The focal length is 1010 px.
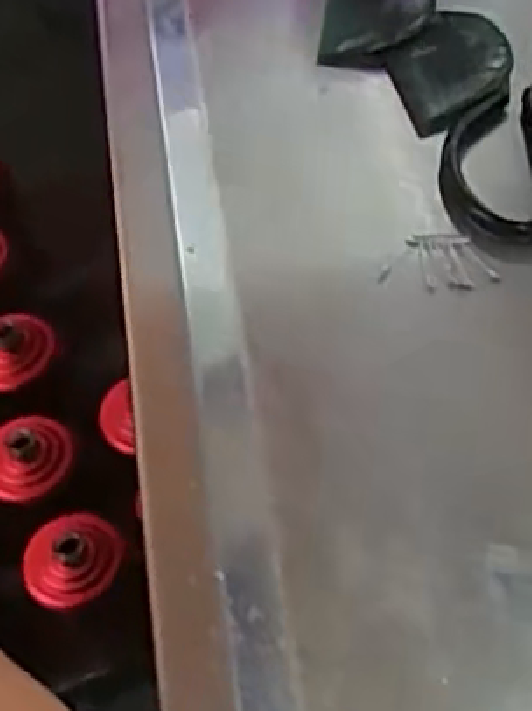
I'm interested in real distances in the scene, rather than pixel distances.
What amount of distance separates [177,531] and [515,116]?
0.253 m

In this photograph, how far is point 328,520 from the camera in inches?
13.83

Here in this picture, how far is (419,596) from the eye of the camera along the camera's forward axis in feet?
1.106

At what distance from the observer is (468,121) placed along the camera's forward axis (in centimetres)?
45.9

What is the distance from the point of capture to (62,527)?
2.625 feet

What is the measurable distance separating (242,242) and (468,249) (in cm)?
9.6

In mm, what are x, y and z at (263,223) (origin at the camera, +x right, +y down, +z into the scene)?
(-1, -57, 440)

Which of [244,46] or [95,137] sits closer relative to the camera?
[244,46]

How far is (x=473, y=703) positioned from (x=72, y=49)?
1.252m

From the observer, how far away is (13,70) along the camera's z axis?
4.712 feet

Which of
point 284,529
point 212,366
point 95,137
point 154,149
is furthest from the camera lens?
point 95,137

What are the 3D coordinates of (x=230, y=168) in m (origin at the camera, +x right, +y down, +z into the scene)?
(-0.015, -0.083, 0.457)

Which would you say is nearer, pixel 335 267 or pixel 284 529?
pixel 284 529

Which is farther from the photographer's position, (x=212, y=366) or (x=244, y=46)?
(x=244, y=46)

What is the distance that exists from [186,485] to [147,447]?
0.021 m

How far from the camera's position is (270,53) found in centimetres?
49.5

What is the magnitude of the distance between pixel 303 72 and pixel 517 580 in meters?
0.266

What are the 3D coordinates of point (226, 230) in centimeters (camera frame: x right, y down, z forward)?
(-1.6, -5.3, 43.7)

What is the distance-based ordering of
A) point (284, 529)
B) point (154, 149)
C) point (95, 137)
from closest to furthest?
point (284, 529) < point (154, 149) < point (95, 137)

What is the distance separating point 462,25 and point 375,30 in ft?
0.144

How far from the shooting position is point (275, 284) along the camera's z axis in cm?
41.7

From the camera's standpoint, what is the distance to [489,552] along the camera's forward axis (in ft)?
1.132

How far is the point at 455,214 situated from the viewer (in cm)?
43.4
